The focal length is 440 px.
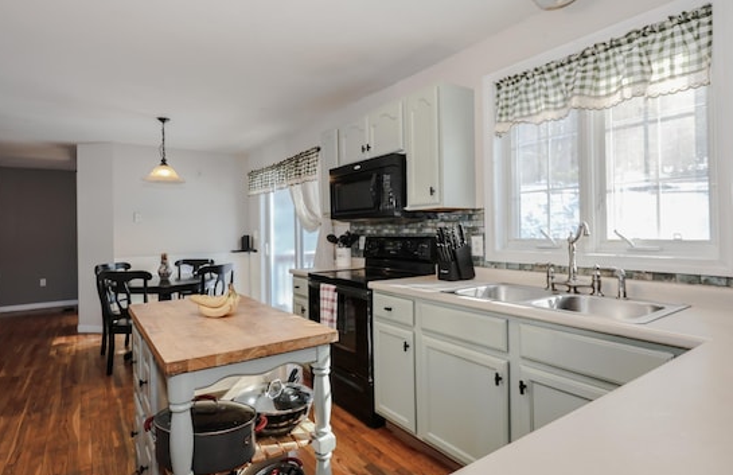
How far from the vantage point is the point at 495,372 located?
187cm

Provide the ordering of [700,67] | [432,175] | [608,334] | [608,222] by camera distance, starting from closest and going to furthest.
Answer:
[608,334], [700,67], [608,222], [432,175]

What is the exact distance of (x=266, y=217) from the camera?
5721 mm

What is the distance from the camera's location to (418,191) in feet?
8.91

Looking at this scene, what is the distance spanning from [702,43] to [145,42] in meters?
2.76

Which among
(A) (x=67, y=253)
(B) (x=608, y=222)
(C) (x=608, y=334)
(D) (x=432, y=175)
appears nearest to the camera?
(C) (x=608, y=334)

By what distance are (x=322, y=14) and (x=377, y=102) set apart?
1293 mm

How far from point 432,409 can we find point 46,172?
754cm

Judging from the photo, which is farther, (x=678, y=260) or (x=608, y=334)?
(x=678, y=260)

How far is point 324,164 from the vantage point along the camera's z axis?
12.2 feet

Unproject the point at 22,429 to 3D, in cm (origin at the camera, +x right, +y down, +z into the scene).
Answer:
(-208, 117, 261)

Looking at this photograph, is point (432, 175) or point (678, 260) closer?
point (678, 260)

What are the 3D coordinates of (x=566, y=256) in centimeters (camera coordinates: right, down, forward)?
(103, 10, 229)

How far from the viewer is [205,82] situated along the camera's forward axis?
129 inches

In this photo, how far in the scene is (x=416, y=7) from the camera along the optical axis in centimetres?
227

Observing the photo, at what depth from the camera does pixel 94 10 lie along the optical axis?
2.21 meters

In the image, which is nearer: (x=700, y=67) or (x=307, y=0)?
(x=700, y=67)

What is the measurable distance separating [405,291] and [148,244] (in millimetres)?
4410

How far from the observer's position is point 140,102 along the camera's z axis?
3.75m

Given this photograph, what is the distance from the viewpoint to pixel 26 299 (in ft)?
22.5

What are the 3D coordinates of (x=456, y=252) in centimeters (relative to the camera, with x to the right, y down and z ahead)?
(52, 9, 258)

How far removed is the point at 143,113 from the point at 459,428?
150 inches

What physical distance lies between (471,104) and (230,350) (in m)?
2.10
